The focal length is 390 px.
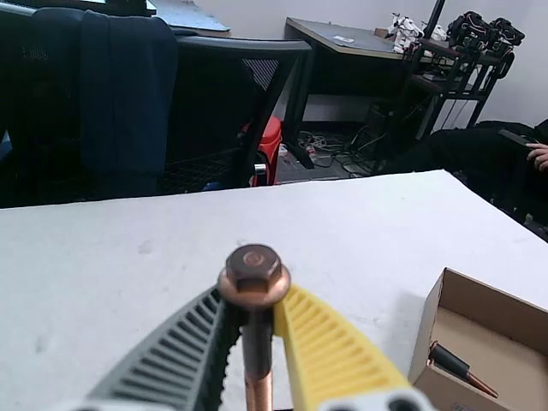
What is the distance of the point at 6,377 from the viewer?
32.3cm

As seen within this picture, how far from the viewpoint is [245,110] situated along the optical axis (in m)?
0.807

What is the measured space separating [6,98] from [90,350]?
0.434 metres

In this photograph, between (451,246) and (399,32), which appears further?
(399,32)

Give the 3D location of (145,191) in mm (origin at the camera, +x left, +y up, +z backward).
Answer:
(212, 27, -634)

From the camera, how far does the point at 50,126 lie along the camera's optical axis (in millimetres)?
592

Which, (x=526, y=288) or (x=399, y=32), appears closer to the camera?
(x=526, y=288)

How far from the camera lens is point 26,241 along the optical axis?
0.458 m

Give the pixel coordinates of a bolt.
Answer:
[253,275]

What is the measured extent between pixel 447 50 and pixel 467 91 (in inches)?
10.08

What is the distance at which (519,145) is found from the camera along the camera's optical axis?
1.402m

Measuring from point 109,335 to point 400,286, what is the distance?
357 mm

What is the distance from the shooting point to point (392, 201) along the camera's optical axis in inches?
27.42

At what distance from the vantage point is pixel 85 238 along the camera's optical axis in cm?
47.4

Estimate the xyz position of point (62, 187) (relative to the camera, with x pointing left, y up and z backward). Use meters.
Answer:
(0.368, 0.036, -0.673)

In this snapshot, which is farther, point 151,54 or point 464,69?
point 464,69

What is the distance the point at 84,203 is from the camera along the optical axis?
540 mm

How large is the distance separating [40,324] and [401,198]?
0.582m
